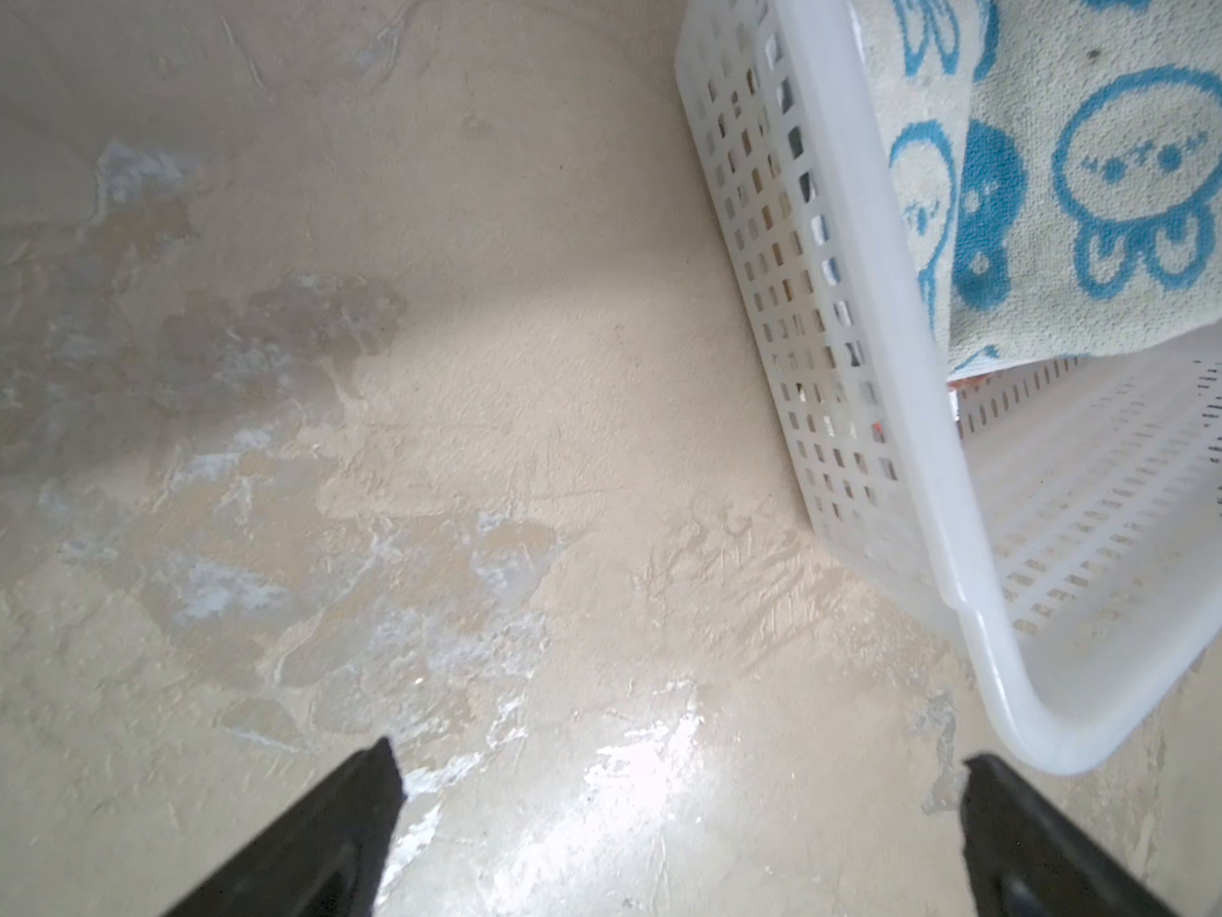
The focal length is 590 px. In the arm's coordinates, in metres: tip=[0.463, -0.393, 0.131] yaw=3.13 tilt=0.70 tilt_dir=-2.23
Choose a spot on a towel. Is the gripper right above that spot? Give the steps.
Towel: pixel (1187, 80)
Going straight down, the gripper lands at: (518, 647)
Error right in the picture: about 0.187 m
Error up in the picture: about 0.170 m
Picture right, in the arm's axes = (cos(yaw), sin(yaw)) = (cos(3.13), sin(3.13)) = (-1.000, 0.012)
Picture up, in the arm's axes = (-sin(yaw), cos(yaw)) = (-0.012, -1.000)
Move = error right * picture right + error up * picture up = 0.187 * (-1.000, 0.012) + 0.170 * (-0.012, -1.000) = (-0.189, -0.168) m
Goal = tip + move = (0.463, -0.393) + (-0.189, -0.168) = (0.274, -0.561) m
Length of the move = sqrt((-0.189)^2 + (-0.168)^2) = 0.253 m
Lined up (within 0.02 m)? 0.253 >= 0.02, so no
